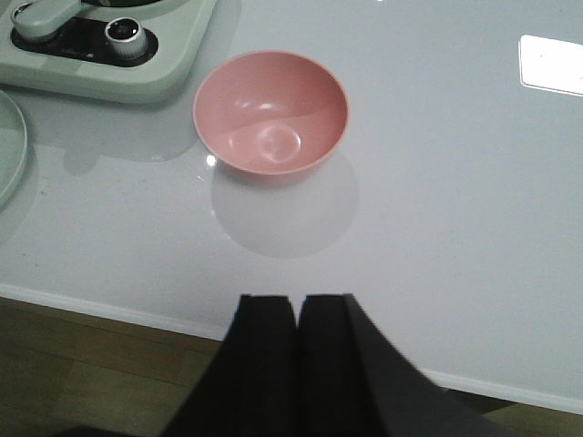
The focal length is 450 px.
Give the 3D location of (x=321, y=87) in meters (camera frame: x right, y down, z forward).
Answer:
(0.031, -0.114, 0.424)

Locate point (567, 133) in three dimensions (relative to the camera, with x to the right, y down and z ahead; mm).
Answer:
(280, -75, 456)

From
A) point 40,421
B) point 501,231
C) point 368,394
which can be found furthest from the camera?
point 40,421

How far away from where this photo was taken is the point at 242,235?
1.297 ft

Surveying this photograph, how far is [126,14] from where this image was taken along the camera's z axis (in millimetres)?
425

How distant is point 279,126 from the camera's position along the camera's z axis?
0.43 metres

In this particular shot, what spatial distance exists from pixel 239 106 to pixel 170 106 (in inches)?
3.37

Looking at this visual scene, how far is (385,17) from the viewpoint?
52.2 cm

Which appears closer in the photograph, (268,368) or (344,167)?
(268,368)

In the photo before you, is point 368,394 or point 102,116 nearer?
point 368,394

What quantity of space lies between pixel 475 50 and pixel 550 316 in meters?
0.30

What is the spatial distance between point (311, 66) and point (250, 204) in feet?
0.46

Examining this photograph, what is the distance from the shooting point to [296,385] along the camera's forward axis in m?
0.08

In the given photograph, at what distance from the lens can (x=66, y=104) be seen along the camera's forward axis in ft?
1.47

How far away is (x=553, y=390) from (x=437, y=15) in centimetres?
40.7

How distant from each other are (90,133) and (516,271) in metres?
0.41

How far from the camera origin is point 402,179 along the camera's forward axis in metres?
0.42

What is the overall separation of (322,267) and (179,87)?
8.61 inches

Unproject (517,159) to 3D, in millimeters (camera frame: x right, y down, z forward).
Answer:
(223, -47, 440)

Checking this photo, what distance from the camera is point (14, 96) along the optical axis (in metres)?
0.45

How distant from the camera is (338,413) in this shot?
0.240 feet

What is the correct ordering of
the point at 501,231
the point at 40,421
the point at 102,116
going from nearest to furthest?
the point at 501,231, the point at 102,116, the point at 40,421

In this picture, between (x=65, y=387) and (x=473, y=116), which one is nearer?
(x=473, y=116)
